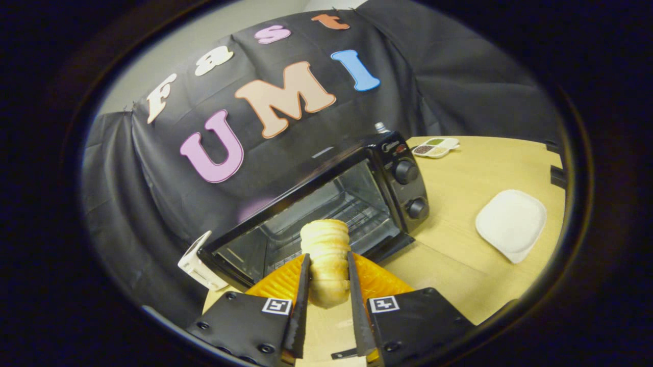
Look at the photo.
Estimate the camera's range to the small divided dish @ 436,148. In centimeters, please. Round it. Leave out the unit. 50
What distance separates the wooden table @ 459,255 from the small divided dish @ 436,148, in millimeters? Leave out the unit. 472
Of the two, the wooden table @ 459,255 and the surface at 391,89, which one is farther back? surface at 391,89
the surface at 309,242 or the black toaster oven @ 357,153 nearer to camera surface at 309,242
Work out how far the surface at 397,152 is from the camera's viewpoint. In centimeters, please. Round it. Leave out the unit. 19
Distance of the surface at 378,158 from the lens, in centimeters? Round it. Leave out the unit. 19
